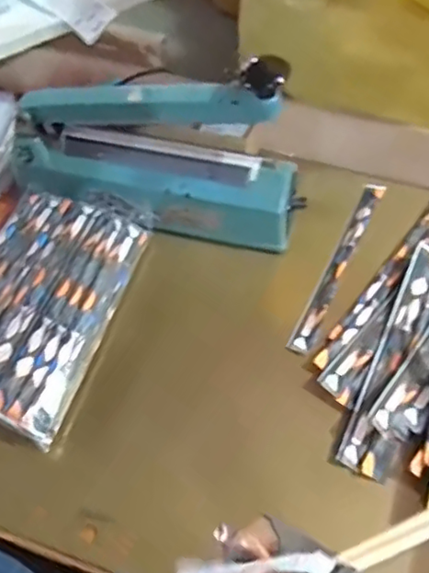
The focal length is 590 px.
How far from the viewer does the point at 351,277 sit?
606 millimetres

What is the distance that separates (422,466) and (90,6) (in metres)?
0.575

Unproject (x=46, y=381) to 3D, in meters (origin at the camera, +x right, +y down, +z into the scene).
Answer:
(-0.148, 0.083, 0.520)

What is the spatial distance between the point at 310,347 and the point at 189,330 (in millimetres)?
123

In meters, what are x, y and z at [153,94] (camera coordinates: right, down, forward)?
(-0.057, -0.180, 0.563)

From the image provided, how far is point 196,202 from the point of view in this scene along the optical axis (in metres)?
0.609

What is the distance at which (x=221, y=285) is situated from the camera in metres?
0.622

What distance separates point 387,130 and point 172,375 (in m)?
0.374

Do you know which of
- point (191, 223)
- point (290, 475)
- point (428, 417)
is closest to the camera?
point (428, 417)

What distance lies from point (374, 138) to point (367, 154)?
0.061 ft

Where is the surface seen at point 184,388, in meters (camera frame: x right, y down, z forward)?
(-0.030, 0.100, 0.581)

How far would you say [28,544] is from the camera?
0.478 m

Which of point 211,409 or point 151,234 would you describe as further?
point 151,234

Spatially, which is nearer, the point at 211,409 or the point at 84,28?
the point at 211,409

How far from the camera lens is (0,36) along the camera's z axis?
2.149 feet

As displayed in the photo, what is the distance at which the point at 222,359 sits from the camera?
0.597 metres

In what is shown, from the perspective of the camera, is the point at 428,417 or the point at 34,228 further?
the point at 34,228

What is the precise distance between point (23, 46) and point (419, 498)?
61.1 centimetres

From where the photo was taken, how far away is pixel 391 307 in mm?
566

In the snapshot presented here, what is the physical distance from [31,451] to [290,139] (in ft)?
1.478

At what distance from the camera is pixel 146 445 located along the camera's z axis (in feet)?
1.807

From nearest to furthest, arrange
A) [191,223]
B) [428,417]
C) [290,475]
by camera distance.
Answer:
[428,417]
[290,475]
[191,223]

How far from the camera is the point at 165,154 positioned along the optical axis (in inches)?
24.00
